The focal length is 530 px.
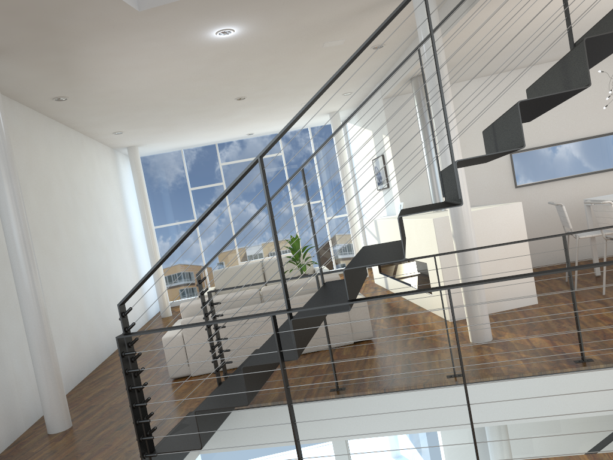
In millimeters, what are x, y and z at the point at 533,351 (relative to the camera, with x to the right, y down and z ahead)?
(1373, 650, 3216)

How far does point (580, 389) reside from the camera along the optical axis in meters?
2.84

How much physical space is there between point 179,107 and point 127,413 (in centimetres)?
330

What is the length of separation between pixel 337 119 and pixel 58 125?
3.72 m

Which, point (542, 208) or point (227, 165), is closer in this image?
point (542, 208)

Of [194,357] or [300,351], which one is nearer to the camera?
[300,351]

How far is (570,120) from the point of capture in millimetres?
5788

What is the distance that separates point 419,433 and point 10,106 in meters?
4.06

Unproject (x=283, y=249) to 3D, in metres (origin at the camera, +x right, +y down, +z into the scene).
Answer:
(-0.37, 0.09, 8.58)

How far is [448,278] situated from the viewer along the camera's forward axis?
4.26 meters

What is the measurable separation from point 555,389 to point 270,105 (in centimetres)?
459

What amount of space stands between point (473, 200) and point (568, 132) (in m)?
1.23

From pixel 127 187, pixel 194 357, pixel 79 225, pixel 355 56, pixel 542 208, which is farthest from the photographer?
pixel 127 187

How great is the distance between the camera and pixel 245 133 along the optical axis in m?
7.97

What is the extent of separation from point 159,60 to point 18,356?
7.67 ft

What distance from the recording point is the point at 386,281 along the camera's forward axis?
6.30 m

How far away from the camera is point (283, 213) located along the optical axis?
28.1 ft

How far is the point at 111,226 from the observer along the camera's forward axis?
640 centimetres

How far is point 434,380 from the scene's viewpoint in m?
3.03

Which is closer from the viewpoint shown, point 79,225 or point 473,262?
point 473,262

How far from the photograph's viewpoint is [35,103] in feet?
14.8

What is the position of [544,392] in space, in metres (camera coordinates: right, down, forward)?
(1.29, 0.80, 2.87)

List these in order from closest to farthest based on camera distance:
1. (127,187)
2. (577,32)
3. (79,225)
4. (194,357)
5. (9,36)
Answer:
(9,36) < (194,357) < (577,32) < (79,225) < (127,187)
